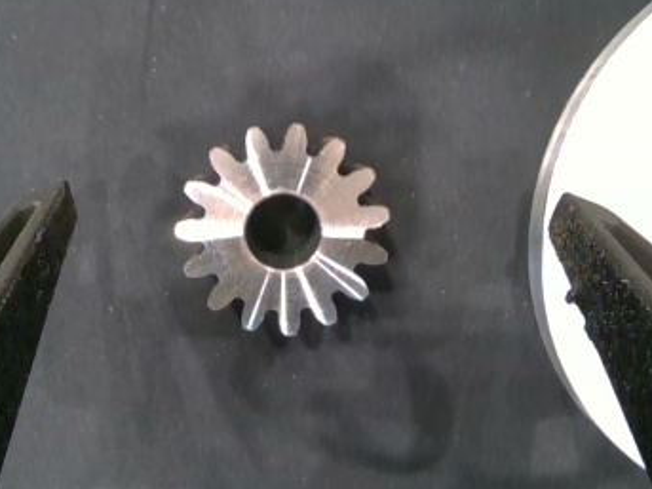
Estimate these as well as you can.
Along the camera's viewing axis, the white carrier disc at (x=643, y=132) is 0.14 m out.
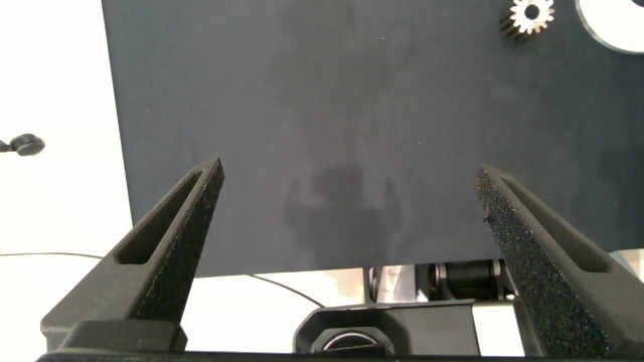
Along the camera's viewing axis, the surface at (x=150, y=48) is 0.38 m out.
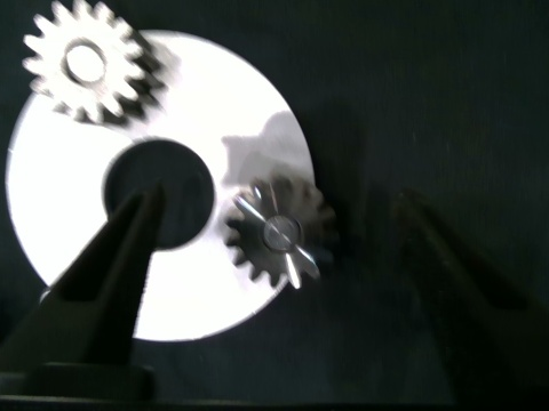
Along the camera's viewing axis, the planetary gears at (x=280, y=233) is 0.13 m out.
